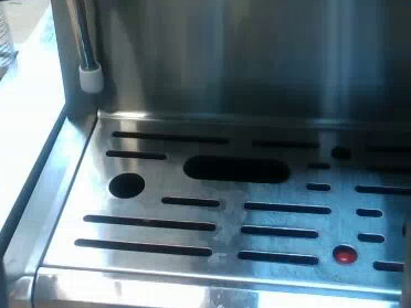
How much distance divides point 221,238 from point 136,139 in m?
0.087

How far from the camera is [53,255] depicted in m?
0.318

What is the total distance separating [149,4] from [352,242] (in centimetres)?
15.4

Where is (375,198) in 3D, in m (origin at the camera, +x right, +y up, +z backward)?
(0.082, -0.021, -0.331)

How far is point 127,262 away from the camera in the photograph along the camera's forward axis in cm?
31.2

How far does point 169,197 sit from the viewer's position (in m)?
0.340

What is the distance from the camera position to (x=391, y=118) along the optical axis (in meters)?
0.370

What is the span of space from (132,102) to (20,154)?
0.228ft

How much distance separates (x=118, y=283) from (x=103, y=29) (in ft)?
0.441

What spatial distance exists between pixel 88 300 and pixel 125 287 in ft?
0.057

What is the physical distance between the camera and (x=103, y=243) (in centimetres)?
32.3

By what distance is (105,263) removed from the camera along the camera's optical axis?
0.313m

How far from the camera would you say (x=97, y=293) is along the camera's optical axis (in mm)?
303

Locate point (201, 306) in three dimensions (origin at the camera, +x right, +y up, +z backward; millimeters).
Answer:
(-2, -66, -297)

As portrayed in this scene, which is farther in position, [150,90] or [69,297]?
[150,90]

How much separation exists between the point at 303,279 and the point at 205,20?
0.138 m

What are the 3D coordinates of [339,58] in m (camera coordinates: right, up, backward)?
(0.069, 0.049, -0.349)

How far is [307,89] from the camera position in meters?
0.365

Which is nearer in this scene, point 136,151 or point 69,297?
point 69,297

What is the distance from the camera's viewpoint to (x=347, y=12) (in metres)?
0.331
